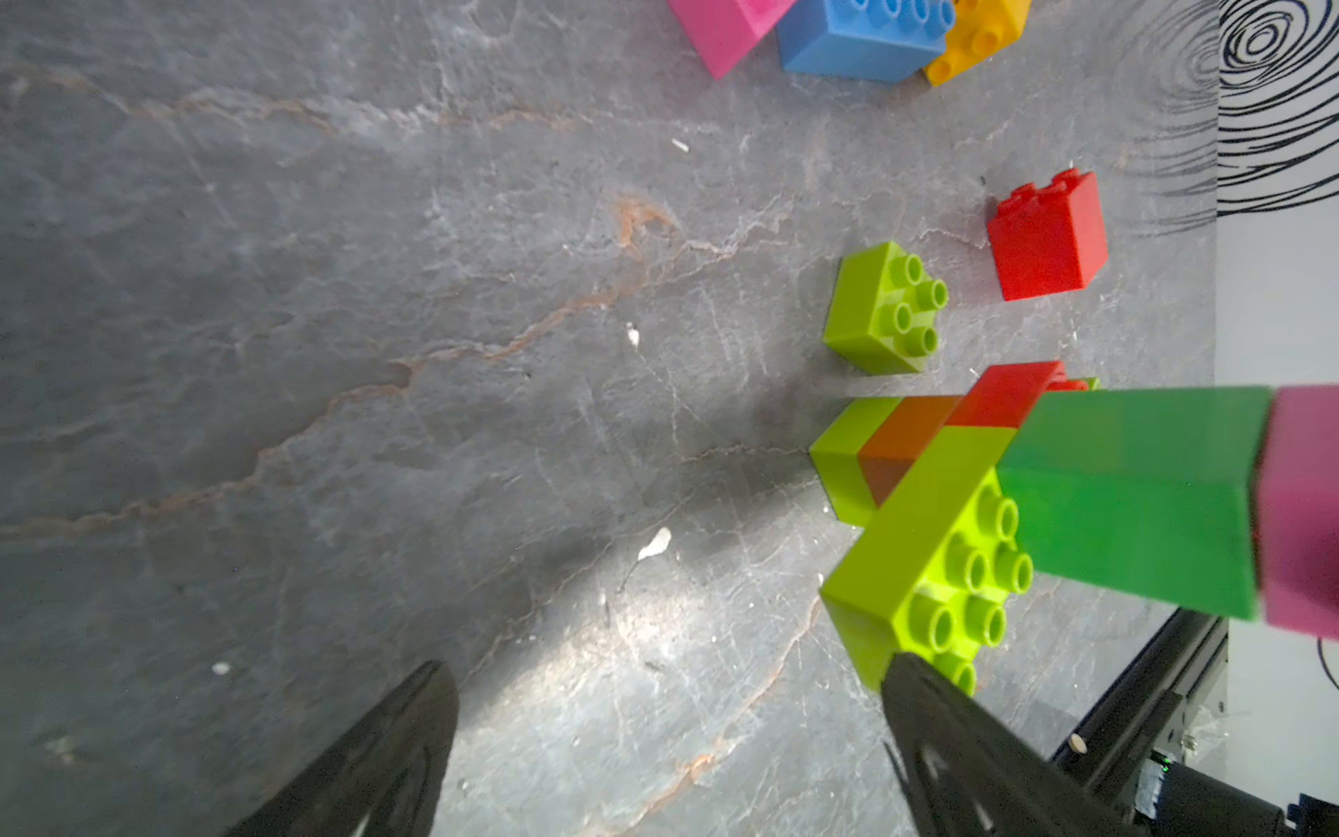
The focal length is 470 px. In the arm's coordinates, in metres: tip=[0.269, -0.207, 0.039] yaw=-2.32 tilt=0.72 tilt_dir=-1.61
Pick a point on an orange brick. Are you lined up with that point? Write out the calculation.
Orange brick: at (905, 441)
Spot straight below the gripper: (596, 625)
Error right in the image ≈ 0.087 m
Error up in the image ≈ 0.043 m
Image right, in the arm's axes = (cos(yaw), sin(yaw)) = (cos(-2.32), sin(-2.32)) = (-0.681, -0.732)
Image up, in the arm's axes = (-sin(yaw), cos(yaw)) = (0.732, -0.681)
Move = error right · image right + error up · image up = 0.087 · (-0.681, -0.732) + 0.043 · (0.732, -0.681) = (-0.028, -0.093) m
Target = tip + move = (0.269, -0.207) + (-0.028, -0.093) = (0.241, -0.300) m
Distance to move = √((-0.028)² + (-0.093)²) = 0.097 m
Lined up (within 0.02 m)? 0.097 ≥ 0.02, so no
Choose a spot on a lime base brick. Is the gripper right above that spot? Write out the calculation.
Lime base brick: at (844, 464)
Spot straight below the gripper: (596, 625)
Error right in the image ≈ 0.081 m
Error up in the image ≈ 0.035 m
Image right, in the arm's axes = (cos(yaw), sin(yaw)) = (cos(-2.32), sin(-2.32)) = (-0.681, -0.732)
Image up, in the arm's axes = (-sin(yaw), cos(yaw)) = (0.732, -0.681)
Move = error right · image right + error up · image up = 0.081 · (-0.681, -0.732) + 0.035 · (0.732, -0.681) = (-0.030, -0.083) m
Target = tip + move = (0.269, -0.207) + (-0.030, -0.083) = (0.239, -0.290) m
Distance to move = √((-0.030)² + (-0.083)²) = 0.088 m
Lined up (within 0.02 m)? 0.088 ≥ 0.02, so no
